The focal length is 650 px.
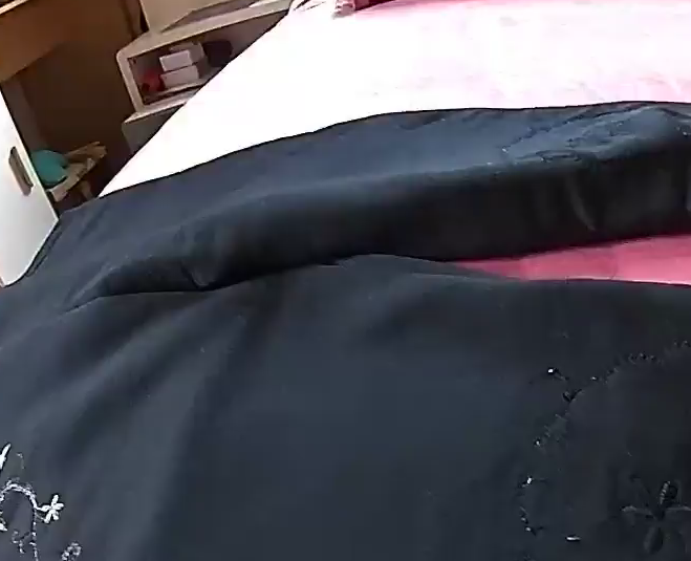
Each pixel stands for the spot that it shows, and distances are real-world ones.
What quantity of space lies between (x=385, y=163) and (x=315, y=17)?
789 millimetres

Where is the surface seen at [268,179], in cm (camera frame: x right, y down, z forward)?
(-5.6, -7.4, 46.4)

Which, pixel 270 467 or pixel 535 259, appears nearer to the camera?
pixel 270 467

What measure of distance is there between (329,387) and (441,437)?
0.191 feet

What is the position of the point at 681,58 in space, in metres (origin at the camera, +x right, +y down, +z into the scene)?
(0.324, -0.251, 0.581)

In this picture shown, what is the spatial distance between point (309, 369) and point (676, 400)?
0.516 feet

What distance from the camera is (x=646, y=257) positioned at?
30.1 centimetres

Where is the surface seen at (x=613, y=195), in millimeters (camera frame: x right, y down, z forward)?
(135, -49, 316)

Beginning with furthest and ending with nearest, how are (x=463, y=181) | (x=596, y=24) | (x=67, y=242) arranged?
(x=596, y=24)
(x=67, y=242)
(x=463, y=181)

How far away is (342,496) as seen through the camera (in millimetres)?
233

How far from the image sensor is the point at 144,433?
0.288m

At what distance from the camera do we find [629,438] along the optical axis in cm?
21.6

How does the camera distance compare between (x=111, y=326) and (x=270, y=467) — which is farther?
(x=111, y=326)

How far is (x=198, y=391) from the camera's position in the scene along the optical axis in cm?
29.7

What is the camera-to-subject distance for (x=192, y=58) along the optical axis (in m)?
1.750

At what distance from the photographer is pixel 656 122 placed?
34.9 cm

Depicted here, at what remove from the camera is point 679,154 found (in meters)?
0.318

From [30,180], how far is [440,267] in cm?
156.9

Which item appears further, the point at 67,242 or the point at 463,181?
the point at 67,242

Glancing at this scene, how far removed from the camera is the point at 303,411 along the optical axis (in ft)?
0.887

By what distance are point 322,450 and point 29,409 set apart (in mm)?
191

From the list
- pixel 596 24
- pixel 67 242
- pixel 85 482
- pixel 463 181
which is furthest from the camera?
pixel 596 24

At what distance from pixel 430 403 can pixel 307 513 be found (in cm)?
6.6
